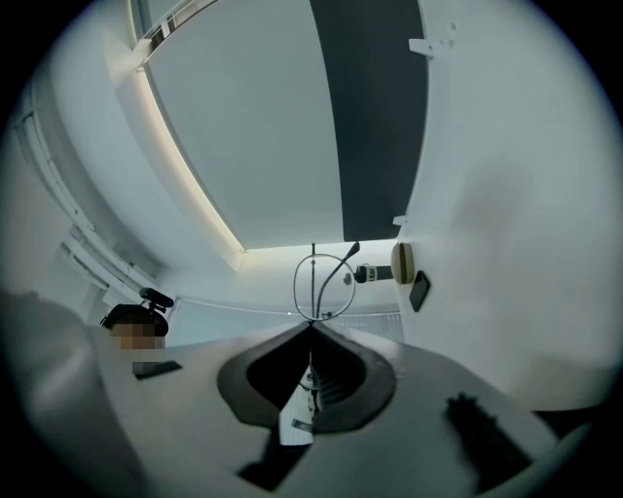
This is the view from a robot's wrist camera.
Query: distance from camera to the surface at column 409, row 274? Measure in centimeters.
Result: 52
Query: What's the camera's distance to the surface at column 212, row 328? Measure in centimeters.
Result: 87
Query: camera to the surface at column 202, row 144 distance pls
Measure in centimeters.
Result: 49
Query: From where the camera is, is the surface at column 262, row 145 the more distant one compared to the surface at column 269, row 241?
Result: No
